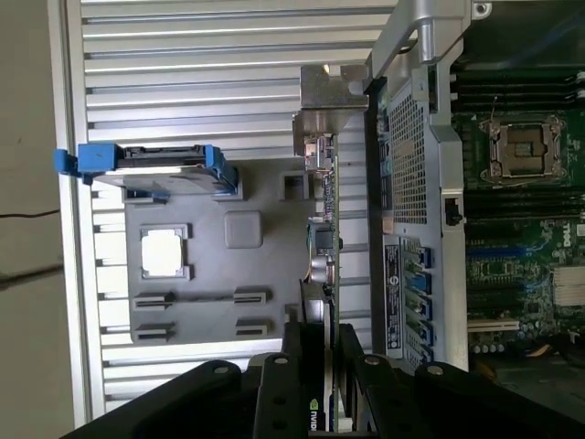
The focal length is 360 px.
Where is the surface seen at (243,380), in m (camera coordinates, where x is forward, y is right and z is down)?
(0.108, -0.015, 0.047)

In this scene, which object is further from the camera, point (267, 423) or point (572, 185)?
point (572, 185)

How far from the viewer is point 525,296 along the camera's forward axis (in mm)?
411

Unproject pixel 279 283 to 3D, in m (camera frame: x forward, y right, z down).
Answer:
(0.417, -0.016, 0.070)

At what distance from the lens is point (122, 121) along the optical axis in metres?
0.415

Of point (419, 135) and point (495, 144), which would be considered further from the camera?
point (495, 144)

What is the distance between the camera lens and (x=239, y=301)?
396 millimetres

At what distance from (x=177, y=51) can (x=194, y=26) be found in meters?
0.035

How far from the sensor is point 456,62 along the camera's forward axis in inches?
15.26

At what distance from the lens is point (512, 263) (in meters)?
0.409

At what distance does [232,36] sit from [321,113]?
32.7 centimetres

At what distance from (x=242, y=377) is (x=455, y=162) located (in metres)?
0.214

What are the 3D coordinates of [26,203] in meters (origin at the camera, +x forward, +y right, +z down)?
(1.267, -0.948, -0.070)

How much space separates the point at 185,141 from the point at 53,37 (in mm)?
193

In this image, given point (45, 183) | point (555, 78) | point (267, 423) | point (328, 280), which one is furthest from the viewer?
point (45, 183)

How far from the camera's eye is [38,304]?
125.9cm

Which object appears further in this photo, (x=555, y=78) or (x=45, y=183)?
(x=45, y=183)

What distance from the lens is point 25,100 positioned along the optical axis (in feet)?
4.148

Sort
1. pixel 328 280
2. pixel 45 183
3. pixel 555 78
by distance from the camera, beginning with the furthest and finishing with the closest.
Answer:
pixel 45 183
pixel 555 78
pixel 328 280

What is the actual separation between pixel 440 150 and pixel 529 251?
24.3 centimetres

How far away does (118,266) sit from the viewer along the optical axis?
0.415 meters

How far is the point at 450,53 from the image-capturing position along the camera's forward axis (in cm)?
26.9

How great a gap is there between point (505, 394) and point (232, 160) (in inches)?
14.20
